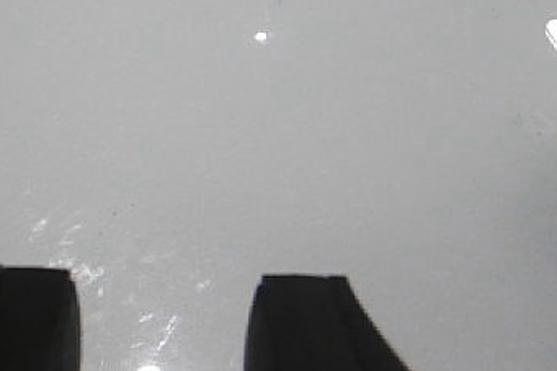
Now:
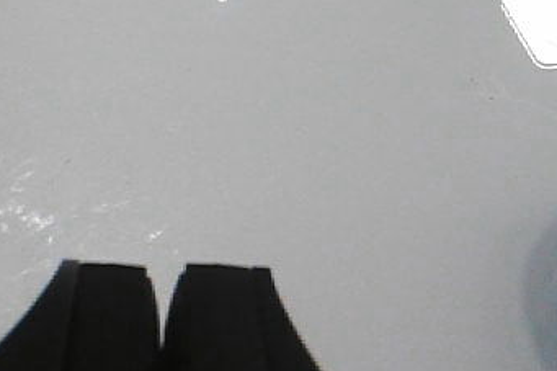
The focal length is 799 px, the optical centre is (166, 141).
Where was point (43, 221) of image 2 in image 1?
[93, 273]
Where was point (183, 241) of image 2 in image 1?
[233, 289]
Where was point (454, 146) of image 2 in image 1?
[504, 183]
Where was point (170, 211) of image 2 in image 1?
[218, 259]
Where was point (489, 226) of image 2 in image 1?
[545, 264]
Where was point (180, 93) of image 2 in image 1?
[223, 140]
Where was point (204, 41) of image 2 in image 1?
[245, 87]
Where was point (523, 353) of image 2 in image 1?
out of view
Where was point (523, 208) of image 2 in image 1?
out of view
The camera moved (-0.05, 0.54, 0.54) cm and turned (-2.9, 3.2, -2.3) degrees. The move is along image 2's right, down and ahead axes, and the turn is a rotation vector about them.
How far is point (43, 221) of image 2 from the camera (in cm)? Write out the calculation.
Match in image 1: (93, 273)
Lens distortion: small
With the camera's turn undone = (93, 273) rotated by (2.9, -3.2, 2.3) degrees = (44, 229)
Parallax in y = 229 - 221 = 8 px, too small to triangulate
Estimated depth ~ 47.1 cm
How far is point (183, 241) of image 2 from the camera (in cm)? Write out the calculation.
Match in image 1: (233, 289)
Lens distortion: small
With the camera's turn undone = (233, 289) rotated by (2.9, -3.2, 2.3) degrees = (183, 249)
Parallax in y = 249 - 241 = 8 px, too small to triangulate
Estimated depth ~ 45.7 cm
